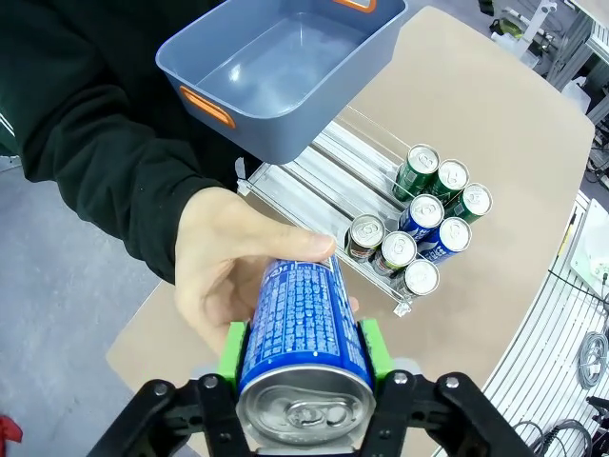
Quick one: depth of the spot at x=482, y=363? Estimated at 548 millimeters.
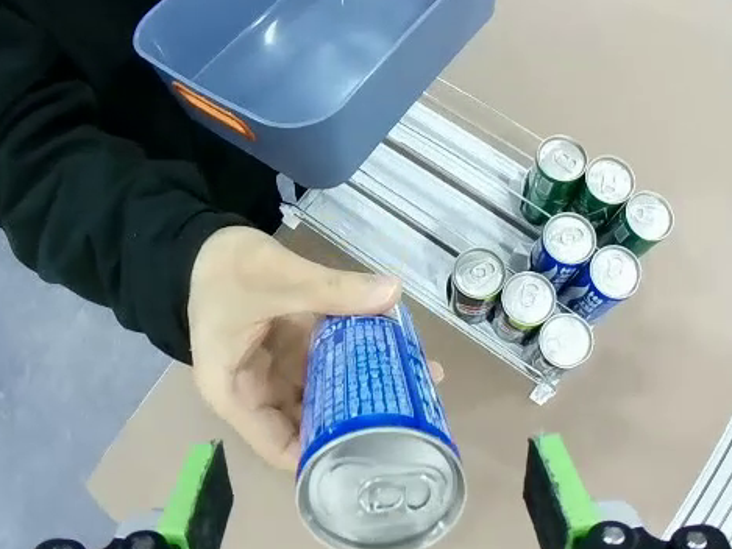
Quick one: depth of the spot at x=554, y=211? Estimated at 590 millimeters.
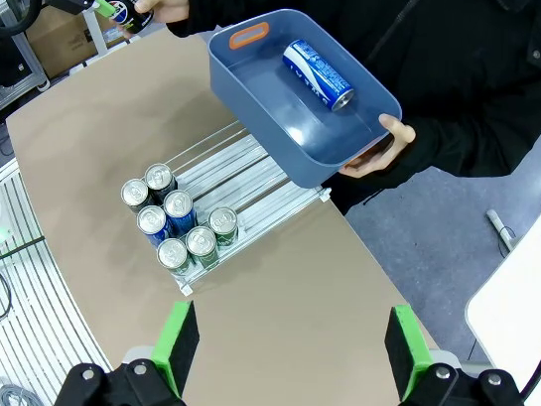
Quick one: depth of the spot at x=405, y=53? Estimated at 561 millimeters.
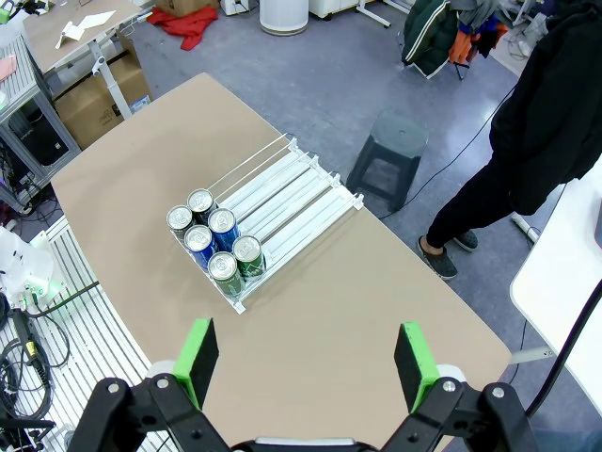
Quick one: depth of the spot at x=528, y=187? Estimated at 834 millimeters.
